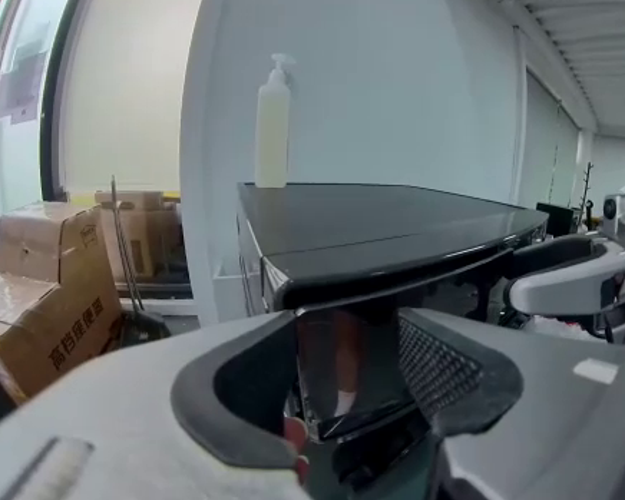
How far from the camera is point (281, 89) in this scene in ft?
1.20

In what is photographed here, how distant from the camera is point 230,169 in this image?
0.79 metres

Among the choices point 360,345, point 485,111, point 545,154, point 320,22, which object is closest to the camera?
point 360,345

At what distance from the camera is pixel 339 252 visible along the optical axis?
0.12m

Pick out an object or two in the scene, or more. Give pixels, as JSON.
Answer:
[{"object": "glossy detergent drawer", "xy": [347, 366]}]

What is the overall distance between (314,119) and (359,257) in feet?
2.81

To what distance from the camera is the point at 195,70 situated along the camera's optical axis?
597mm

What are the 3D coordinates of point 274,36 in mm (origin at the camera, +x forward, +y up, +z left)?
(607, 824, 187)

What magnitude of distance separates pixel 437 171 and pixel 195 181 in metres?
1.21

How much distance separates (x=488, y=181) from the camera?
120.1 centimetres

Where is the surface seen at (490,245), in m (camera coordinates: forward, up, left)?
(0.124, -0.002, -0.126)

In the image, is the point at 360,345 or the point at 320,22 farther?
the point at 320,22

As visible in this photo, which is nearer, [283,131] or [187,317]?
[283,131]

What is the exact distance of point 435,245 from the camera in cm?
12.3

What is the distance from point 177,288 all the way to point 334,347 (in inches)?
54.95

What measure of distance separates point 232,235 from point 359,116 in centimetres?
75.1

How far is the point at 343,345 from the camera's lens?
108mm

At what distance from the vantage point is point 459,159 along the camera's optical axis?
1.05 metres
